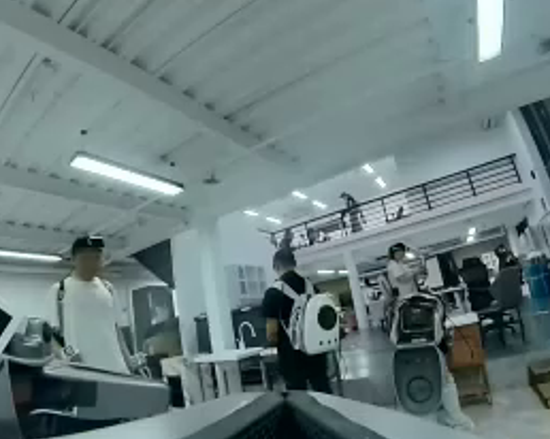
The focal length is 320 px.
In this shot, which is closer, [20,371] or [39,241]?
[20,371]

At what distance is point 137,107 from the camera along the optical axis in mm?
2468

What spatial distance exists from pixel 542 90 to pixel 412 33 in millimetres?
1715

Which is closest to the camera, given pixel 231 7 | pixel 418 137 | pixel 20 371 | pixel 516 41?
pixel 20 371

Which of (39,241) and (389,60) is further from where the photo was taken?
(39,241)

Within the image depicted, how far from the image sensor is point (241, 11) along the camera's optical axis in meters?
1.804

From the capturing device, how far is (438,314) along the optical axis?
1.925 metres

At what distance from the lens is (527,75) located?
2614mm

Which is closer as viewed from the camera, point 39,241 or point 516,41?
point 516,41

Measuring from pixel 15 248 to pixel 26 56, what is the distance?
160.15 inches

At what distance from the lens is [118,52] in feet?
6.230

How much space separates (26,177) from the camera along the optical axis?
2971 mm

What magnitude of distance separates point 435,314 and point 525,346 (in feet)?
5.856

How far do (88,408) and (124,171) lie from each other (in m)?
2.950

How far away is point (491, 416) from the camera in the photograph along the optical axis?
195.4 cm

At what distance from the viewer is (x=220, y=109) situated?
2.749m

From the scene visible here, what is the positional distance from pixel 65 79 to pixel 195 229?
116.19 inches

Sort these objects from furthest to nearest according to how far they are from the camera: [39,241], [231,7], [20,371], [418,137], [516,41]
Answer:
1. [39,241]
2. [418,137]
3. [516,41]
4. [231,7]
5. [20,371]

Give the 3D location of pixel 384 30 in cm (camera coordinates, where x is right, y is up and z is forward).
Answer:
(78.3, 137.5, 208.5)

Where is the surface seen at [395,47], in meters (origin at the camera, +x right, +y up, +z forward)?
(0.926, 1.345, 2.260)

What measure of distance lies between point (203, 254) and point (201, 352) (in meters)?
1.506

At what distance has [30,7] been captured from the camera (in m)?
1.394

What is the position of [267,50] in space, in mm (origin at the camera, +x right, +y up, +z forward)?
(-57, 1208, 2156)
